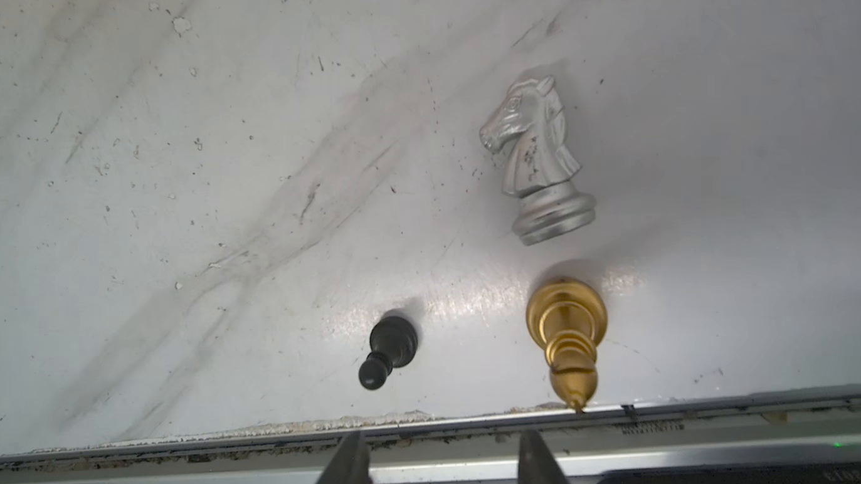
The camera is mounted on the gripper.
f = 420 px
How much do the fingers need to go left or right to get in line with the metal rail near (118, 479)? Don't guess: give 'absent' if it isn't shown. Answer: Left by 19.6 centimetres
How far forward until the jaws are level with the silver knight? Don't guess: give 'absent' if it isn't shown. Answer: Approximately 8.1 centimetres
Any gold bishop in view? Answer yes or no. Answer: Yes
